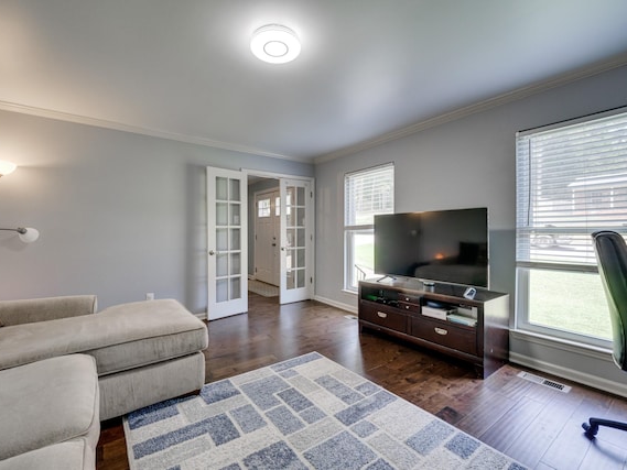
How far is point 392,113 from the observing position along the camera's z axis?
9.91 feet

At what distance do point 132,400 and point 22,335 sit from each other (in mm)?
792

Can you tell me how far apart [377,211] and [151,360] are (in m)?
3.06

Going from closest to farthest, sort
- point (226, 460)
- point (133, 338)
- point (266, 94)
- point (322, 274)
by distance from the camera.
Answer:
point (226, 460), point (133, 338), point (266, 94), point (322, 274)

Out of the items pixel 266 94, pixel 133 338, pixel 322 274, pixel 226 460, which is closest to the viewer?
pixel 226 460

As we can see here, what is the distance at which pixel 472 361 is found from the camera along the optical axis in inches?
94.2

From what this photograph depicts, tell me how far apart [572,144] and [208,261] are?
12.6 ft

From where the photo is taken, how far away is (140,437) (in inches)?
61.0

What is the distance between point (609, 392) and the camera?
7.07ft

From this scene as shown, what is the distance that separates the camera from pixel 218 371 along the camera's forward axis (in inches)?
91.7

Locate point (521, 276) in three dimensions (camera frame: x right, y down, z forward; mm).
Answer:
(1826, 368, 2606)

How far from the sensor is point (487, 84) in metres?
2.43

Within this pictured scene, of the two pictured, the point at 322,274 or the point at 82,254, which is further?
the point at 322,274

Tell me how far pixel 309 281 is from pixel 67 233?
3.28 metres

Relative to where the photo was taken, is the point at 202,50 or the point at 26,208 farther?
the point at 26,208

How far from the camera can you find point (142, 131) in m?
3.28

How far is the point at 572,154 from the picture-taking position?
2.35 meters

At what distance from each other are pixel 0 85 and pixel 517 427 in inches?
179

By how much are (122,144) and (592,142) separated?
4419 mm

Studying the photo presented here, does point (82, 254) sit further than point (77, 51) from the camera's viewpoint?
Yes

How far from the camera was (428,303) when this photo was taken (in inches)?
109

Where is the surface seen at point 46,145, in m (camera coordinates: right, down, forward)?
(-2.72, -0.91, 2.78)

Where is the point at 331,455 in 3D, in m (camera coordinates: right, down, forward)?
(0.09, 1.13, 1.48)
